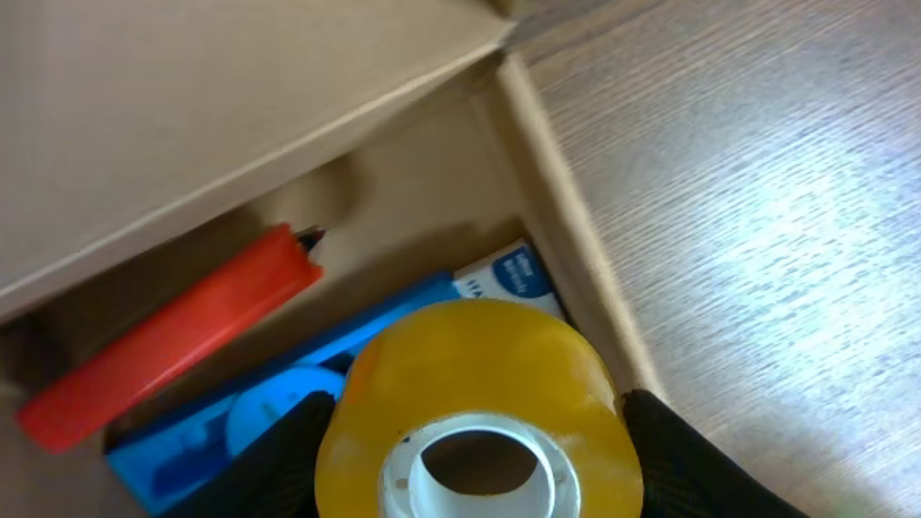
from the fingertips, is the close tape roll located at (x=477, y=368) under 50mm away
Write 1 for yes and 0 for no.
1
